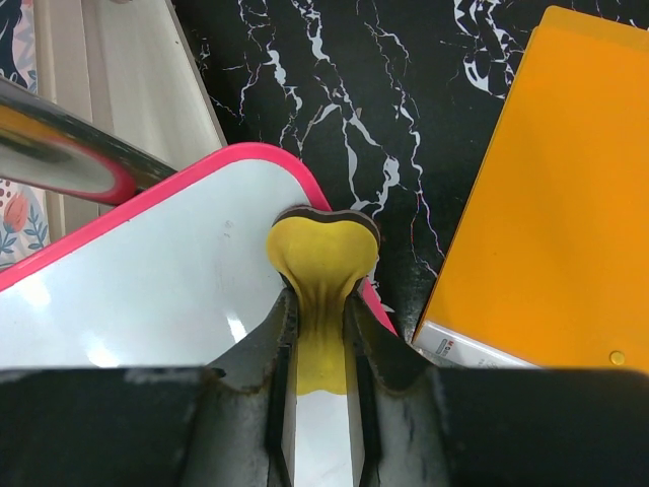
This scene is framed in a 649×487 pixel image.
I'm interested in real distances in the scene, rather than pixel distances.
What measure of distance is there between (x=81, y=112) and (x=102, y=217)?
0.105m

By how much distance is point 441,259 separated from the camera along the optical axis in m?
0.269

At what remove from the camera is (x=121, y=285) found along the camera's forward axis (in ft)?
0.457

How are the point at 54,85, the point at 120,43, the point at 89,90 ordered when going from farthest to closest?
the point at 120,43
the point at 89,90
the point at 54,85

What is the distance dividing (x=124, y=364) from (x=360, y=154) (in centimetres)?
20.2

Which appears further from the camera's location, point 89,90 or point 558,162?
point 558,162

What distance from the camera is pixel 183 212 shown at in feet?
0.461

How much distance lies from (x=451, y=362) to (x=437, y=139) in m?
0.152

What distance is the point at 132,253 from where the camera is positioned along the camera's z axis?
0.455ft

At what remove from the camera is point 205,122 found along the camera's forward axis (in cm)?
22.7

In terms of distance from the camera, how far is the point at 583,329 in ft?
0.798

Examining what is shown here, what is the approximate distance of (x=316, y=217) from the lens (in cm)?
12.8

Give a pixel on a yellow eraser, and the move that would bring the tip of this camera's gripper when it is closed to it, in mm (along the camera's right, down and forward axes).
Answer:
[322, 249], offset (0, -19, -24)

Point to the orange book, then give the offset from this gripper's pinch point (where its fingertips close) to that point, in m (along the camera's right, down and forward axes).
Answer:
[537, 183], offset (0.140, -0.062, 0.111)

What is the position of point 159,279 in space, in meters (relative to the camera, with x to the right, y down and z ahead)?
(-0.061, 0.011, 0.142)

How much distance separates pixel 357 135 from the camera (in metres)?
0.283

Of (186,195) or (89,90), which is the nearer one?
(186,195)

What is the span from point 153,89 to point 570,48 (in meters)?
0.274

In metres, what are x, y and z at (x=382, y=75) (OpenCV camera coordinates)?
(0.039, -0.124, 0.285)
